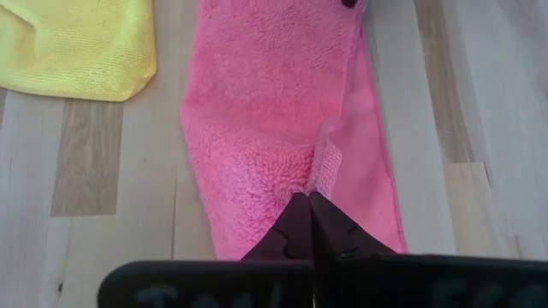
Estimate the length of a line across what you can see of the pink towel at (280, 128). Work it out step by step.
Actual span ≈ 15.5 cm
Edge pixels: (188, 145), (378, 112)
Span in the image = √((378 − 188)² + (145 − 112)²) = 193 px
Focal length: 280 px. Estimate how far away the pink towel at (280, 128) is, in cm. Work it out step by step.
Distance = focal length × actual span / span in the image = 280 × 15.5 / 193 = 22.5 cm
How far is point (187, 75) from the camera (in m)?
0.233
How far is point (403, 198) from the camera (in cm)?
22.5
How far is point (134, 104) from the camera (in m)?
0.224
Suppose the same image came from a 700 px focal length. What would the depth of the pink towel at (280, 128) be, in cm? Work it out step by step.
Distance = focal length × actual span / span in the image = 700 × 15.5 / 193 = 56.2 cm
